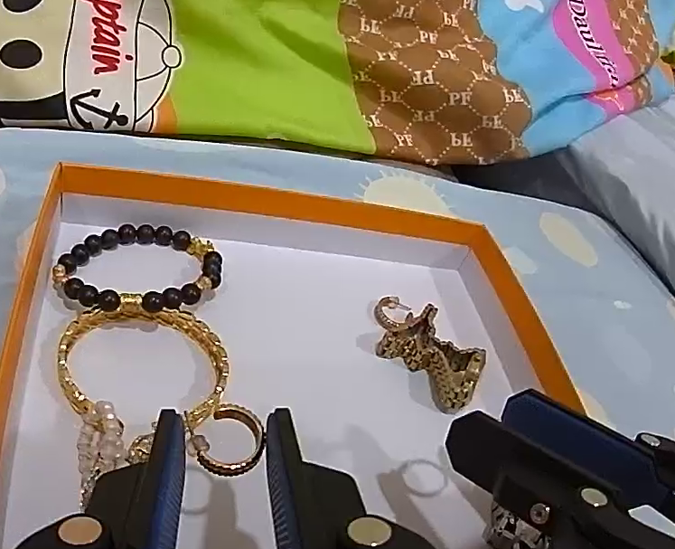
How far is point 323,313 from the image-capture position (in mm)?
233

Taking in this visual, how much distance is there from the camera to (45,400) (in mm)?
156

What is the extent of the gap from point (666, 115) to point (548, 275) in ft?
1.86

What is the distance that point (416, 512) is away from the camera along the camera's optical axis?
7.10 inches

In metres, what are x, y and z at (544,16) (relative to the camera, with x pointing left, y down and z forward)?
(-0.221, -0.255, 0.497)

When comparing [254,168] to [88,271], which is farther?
[254,168]

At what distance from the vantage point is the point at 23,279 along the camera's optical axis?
0.518 feet

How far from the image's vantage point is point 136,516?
7.6 cm

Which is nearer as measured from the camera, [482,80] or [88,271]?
[88,271]

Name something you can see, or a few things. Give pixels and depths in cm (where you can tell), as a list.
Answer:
- silver ring [422,476]
- pearl strand [101,449]
- gold ring [228,441]
- orange-rimmed tray [6,381]: 13.7 cm

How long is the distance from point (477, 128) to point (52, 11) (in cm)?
31.8

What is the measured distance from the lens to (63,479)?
141mm

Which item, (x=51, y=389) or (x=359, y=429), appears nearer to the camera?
(x=51, y=389)

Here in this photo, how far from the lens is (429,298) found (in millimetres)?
265

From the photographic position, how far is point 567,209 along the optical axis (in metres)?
0.42

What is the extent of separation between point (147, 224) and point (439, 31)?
320 millimetres

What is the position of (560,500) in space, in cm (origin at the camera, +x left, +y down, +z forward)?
(-5.3, 5.0, 11.3)

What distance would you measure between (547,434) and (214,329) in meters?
0.12
